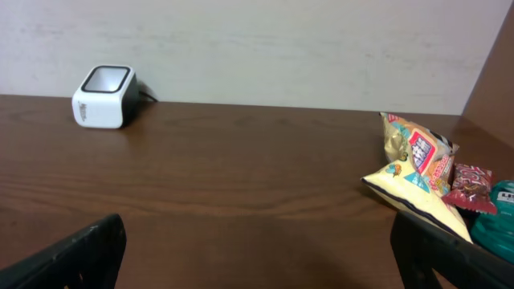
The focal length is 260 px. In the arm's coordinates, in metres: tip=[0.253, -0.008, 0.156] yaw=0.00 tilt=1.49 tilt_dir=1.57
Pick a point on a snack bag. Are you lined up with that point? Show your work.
Snack bag: pixel (418, 177)
Spot straight below the gripper: below the image
Offset right in the image ≈ 0.201 m
Offset up in the image ≈ 0.192 m
Image right, in the arm's axes = (cos(yaw), sin(yaw)) = (cos(0.00), sin(0.00)) = (1.000, 0.000)
Image up, in the arm's axes = (-sin(yaw), cos(yaw)) = (0.000, 1.000)
Move = offset right × image right + offset up × image up = 0.201 × (1.000, 0.000) + 0.192 × (0.000, 1.000) = (0.201, 0.192) m
Goal = tip + move = (0.253, -0.008) + (0.201, 0.192) = (0.454, 0.184) m
Length of the move = √(0.201² + 0.192²) = 0.278 m
Lined up (within 0.02 m)? 0.278 ≥ 0.02, so no
